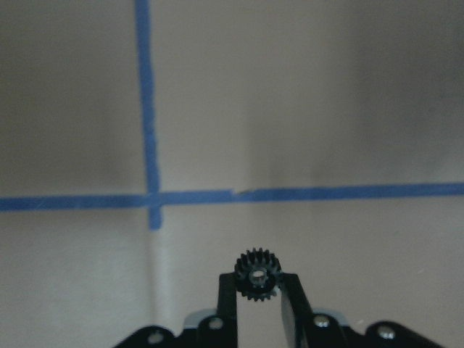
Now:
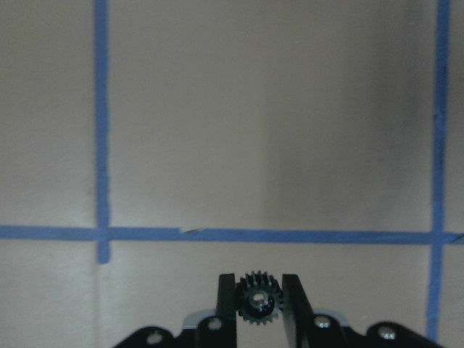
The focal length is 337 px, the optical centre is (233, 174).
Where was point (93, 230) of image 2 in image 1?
[143, 196]
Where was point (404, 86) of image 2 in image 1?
[454, 31]
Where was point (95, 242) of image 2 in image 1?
[146, 208]
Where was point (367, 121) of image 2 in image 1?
[418, 69]
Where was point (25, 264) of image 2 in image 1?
[76, 235]
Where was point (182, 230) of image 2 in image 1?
[234, 192]
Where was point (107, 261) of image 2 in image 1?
[159, 226]
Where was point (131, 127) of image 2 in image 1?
[177, 88]
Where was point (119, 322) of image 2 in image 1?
[175, 288]
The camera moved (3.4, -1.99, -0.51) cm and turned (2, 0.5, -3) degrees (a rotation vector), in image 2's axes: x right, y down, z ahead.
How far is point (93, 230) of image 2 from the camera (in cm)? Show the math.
Same point in image 1: (143, 196)
Lens distortion: small
With the camera's turn undone = (143, 196) rotated by (-2, -0.5, 3) degrees = (138, 203)
Disparity in x = 138 - 93 = 45 px
Pixels from centre = 138 - 233 = -95 px
Depth = (focal length * move right - pixels from centre * move ahead) / disparity = (337 * 3.4 - (-95) * (-0.51)) / 45 = (1145.8 - 48.45) / 45 = 1097.35 / 45 = 24.4 cm
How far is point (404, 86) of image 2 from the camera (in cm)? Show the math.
Same point in image 1: (454, 31)
Lens distortion: small
With the camera's turn undone = (454, 31) rotated by (-2, -0.5, 3) degrees = (454, 57)
Disparity in x = 454 - 404 = 50 px
Pixels from centre = 454 - 233 = 221 px
Depth = (focal length * move right - pixels from centre * move ahead) / disparity = (337 * 3.4 - 221 * (-0.51)) / 50 = (1145.8 - (-112.71)) / 50 = 1258.51 / 50 = 25.2 cm
